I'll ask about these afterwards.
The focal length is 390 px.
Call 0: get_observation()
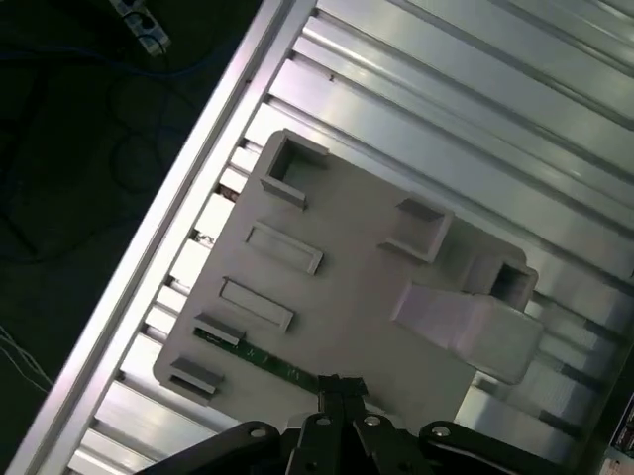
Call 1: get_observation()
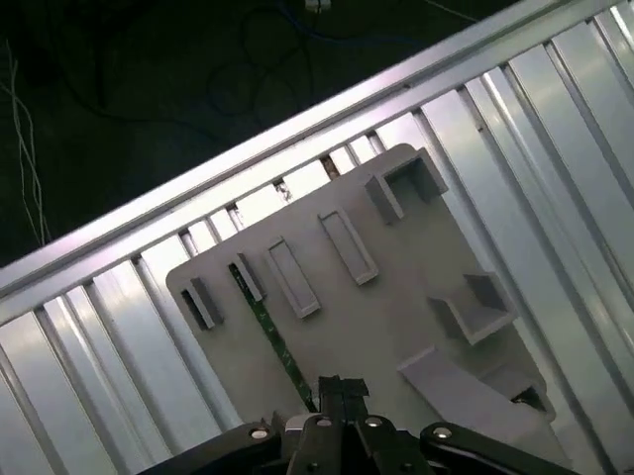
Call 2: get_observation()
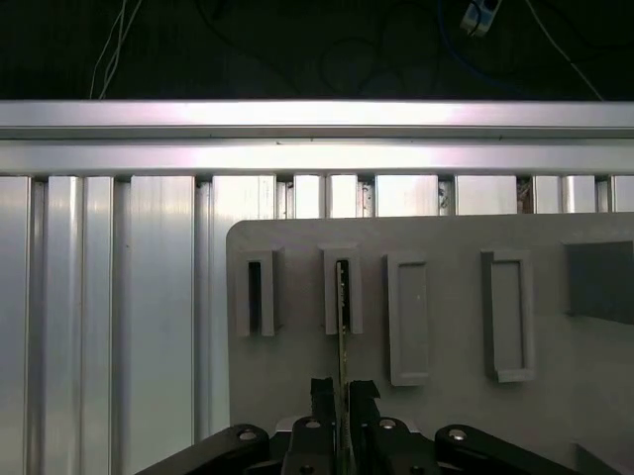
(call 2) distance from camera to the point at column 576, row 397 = 0.18 m.
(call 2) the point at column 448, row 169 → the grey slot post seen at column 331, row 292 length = 0.09 m.
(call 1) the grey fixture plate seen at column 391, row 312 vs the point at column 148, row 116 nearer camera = The grey fixture plate seen at column 391, row 312.
